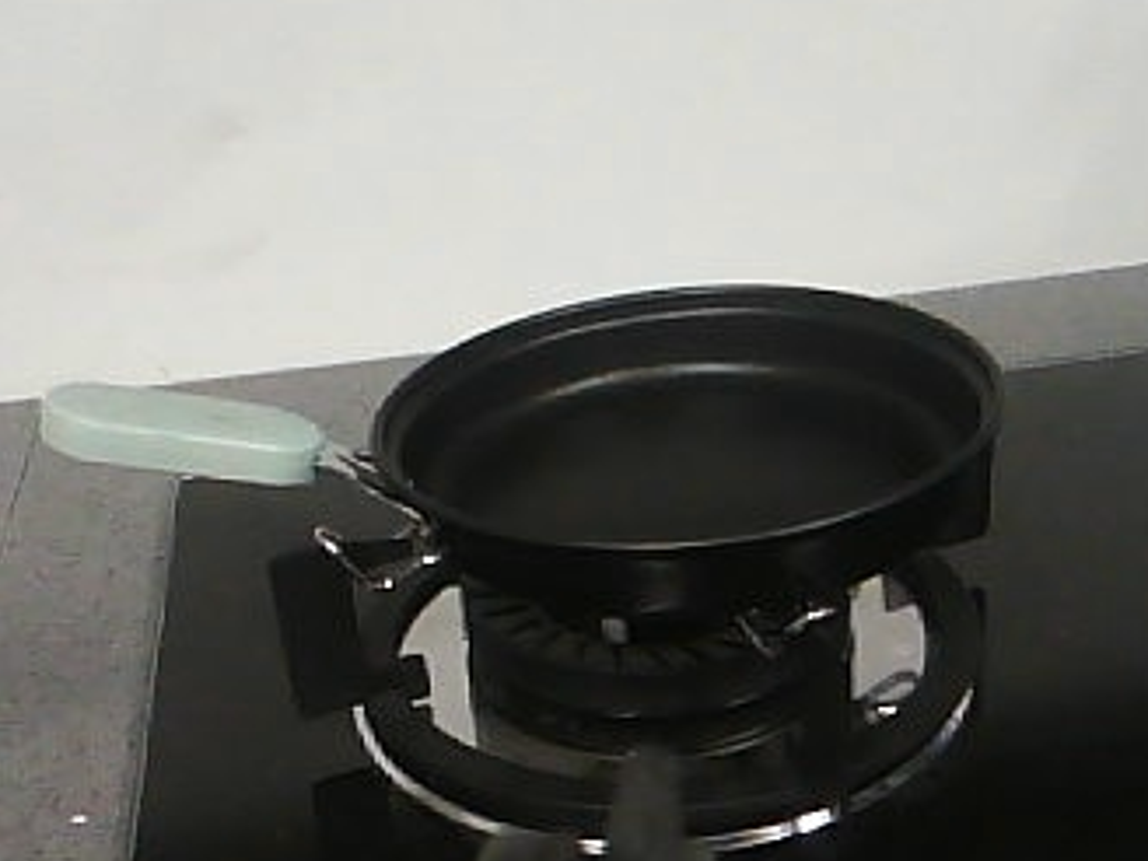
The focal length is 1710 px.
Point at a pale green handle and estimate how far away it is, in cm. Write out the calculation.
Position in the image: (148, 428)
Endpoints: (44, 416), (322, 451)
Apparent size = √((322 - 44)² + (451 - 416)²) = 280 px
Real size ≈ 6.3 cm
Depth = focal length × real size / apparent size = 1710 × 6.3 / 280 = 38.5 cm
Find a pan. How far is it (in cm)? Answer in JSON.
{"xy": [701, 453], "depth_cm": 48.6}
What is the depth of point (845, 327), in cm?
50.5
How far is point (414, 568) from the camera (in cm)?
45.1
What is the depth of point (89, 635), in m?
0.544
